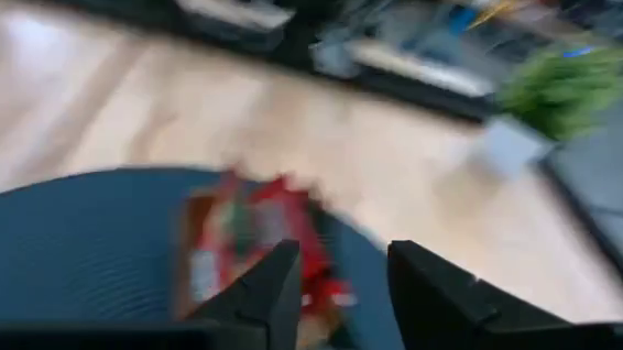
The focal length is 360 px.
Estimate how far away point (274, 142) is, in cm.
35.2
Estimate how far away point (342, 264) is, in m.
0.270
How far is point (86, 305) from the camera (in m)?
0.194
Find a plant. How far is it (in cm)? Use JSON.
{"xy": [566, 85], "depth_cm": 35.4}
